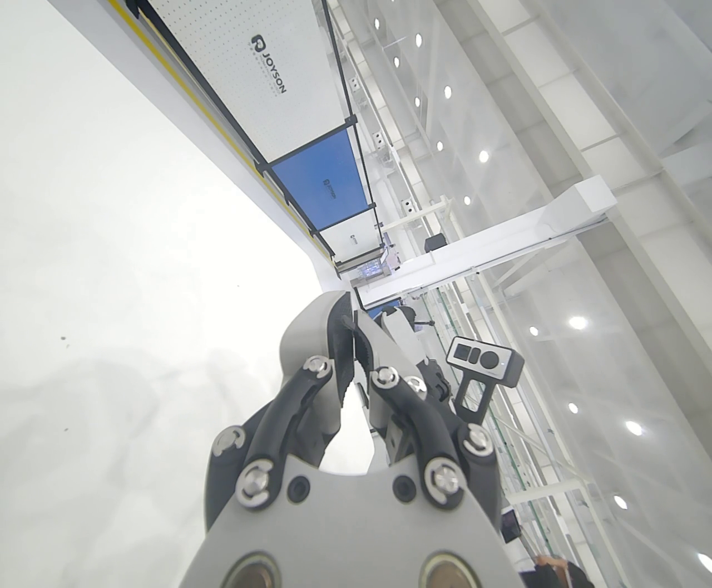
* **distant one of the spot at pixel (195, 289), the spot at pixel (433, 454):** The spot at pixel (195, 289)
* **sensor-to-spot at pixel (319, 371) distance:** 9 centimetres
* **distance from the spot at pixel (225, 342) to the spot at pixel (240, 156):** 205 centimetres
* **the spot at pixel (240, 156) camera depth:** 184 centimetres
